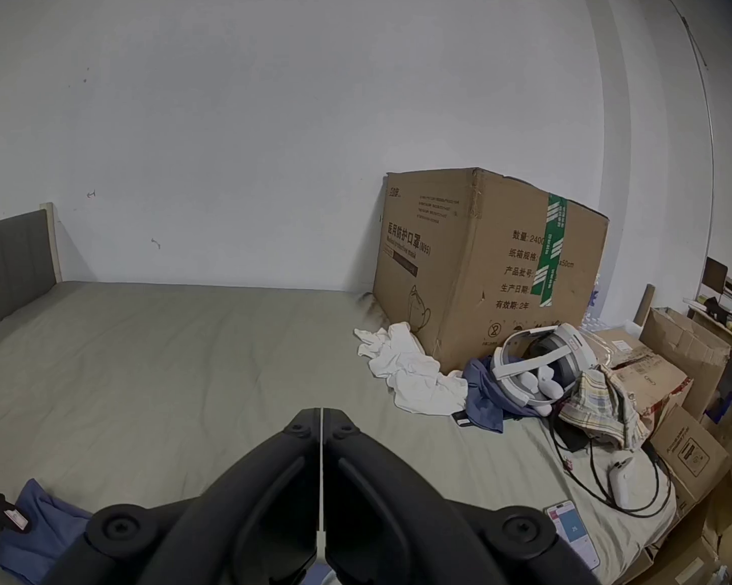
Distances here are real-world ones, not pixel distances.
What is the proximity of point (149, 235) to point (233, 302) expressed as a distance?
19.60 inches

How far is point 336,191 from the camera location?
3.485ft

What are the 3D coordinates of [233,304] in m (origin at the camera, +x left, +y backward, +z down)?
(0.445, -0.900, 0.040)

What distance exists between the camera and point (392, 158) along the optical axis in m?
1.063

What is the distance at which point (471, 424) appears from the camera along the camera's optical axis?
53.2 cm

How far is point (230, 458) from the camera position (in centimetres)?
36.6

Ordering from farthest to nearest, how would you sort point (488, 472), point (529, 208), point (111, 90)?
point (111, 90), point (529, 208), point (488, 472)

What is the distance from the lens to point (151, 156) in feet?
2.674

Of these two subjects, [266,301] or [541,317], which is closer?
[541,317]

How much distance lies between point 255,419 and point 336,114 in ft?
3.401

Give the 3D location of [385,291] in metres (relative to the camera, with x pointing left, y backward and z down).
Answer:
(-0.074, -1.056, -0.005)

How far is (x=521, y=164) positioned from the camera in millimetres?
1202

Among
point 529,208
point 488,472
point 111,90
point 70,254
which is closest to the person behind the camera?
point 488,472

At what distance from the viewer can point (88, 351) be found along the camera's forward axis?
0.477 m

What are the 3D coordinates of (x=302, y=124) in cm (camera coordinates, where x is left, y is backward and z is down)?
(21.8, -93.5, -63.0)

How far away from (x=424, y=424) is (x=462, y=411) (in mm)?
101

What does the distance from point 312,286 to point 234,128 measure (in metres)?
0.706

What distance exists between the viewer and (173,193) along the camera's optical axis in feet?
2.941

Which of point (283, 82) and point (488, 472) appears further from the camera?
point (283, 82)

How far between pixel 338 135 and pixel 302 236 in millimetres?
421

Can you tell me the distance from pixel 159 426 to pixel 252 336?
37.5cm

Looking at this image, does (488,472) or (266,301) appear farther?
(266,301)

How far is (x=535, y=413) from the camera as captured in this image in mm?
558
